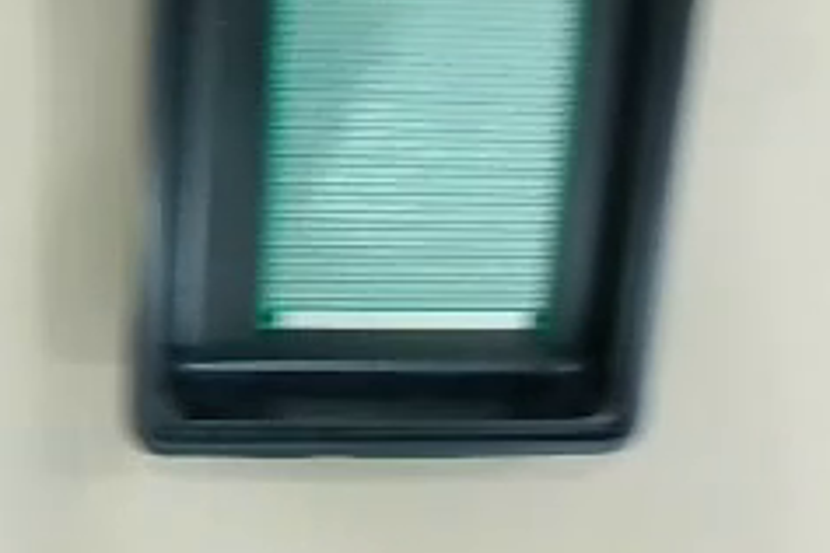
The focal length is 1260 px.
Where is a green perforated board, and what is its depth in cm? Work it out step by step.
Location: (422, 71)
Edges: (268, 106), (573, 117)
Size in the image = √((573 − 268)² + (117 − 106)²) = 305 px
Physical size ≈ 8.1 cm
Distance from the camera = focal length × physical size ÷ size in the image = 1260 × 8.1 ÷ 305 = 33.5 cm
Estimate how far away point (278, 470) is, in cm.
36.2
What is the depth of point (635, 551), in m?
0.375
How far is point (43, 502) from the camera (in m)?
0.363
